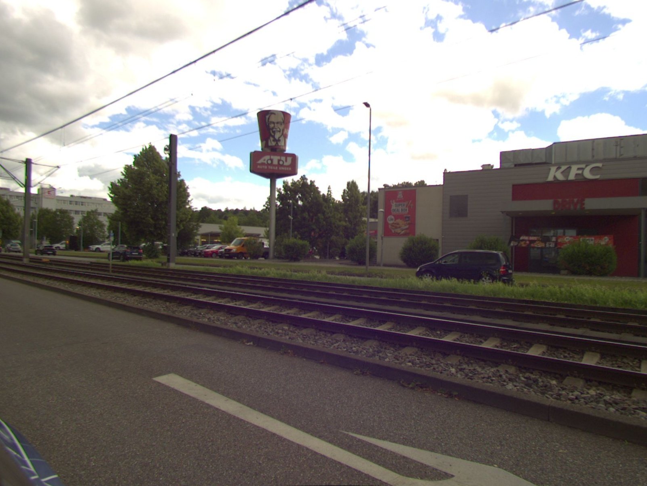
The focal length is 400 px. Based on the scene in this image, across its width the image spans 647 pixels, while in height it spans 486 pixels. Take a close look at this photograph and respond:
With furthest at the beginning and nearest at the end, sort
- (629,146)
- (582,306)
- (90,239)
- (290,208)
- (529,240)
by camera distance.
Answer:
(90,239), (290,208), (629,146), (529,240), (582,306)

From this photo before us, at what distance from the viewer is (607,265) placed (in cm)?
2132

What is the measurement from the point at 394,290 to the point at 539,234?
2203 centimetres

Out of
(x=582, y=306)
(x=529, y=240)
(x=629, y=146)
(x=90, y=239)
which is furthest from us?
(x=90, y=239)

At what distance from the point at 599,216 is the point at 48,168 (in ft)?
132

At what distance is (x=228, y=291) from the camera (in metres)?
12.7

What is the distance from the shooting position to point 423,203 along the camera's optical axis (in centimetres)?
3435

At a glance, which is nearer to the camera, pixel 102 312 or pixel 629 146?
pixel 102 312

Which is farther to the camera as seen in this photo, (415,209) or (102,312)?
(415,209)

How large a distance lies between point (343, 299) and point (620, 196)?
84.1 feet

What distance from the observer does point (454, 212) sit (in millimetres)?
32877

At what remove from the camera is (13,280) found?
17.4 metres

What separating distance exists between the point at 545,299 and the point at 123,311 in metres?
10.3

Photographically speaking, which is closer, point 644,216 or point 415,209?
point 644,216

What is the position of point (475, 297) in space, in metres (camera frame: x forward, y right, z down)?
(10.96, 4.18, 1.47)

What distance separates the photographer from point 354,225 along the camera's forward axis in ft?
178

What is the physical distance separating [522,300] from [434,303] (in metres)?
2.21

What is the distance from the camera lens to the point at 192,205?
54.5 meters

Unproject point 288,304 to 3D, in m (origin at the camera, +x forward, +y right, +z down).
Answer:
(9.66, -0.82, 1.42)

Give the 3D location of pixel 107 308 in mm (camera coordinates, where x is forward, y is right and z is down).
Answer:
(10164, -5331, 1562)

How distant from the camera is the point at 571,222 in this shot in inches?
1118

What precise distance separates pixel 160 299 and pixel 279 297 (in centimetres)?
312

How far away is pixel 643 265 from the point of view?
26.1 metres
